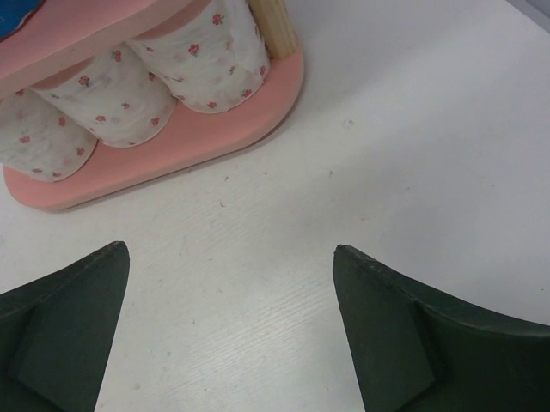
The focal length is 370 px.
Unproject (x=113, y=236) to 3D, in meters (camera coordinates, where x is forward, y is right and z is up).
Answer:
(0.399, -0.179, -0.034)

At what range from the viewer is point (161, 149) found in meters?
0.38

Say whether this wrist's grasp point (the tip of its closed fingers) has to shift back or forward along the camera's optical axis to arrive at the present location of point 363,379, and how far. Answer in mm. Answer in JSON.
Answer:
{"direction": "back", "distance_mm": 28}

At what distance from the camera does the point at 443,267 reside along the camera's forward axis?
12.11 inches

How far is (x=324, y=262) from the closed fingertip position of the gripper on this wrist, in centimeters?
19.7

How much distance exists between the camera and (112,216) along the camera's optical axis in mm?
409

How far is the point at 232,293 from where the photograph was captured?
34.5 cm

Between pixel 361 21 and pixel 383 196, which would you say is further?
pixel 361 21

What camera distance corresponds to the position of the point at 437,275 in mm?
307

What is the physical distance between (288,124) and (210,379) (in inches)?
10.06

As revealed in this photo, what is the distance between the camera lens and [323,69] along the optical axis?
15.49 inches

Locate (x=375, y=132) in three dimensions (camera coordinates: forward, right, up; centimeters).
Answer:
(35.8, 9.3, 6.8)

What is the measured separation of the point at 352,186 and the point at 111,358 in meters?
0.29

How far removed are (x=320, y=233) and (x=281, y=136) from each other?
0.360ft

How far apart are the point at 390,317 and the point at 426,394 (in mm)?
21

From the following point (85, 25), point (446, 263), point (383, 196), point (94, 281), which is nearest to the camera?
point (94, 281)

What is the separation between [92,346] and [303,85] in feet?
1.12

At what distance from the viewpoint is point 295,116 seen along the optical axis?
386mm

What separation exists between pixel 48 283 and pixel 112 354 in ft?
1.02

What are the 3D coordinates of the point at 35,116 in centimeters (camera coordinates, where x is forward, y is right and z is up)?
(33.2, -22.8, 8.6)

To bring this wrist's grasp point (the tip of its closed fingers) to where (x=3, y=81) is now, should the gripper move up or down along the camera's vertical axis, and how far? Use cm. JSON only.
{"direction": "up", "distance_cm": 10.2}

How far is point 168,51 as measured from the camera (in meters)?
0.28

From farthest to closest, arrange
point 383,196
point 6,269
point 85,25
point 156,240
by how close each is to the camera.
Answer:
point 6,269, point 156,240, point 383,196, point 85,25

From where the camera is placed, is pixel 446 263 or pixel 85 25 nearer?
pixel 85 25

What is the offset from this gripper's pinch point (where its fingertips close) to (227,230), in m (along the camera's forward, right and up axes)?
(0.218, -0.029, -0.006)

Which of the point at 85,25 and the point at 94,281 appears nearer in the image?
the point at 94,281

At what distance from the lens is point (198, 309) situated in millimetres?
348
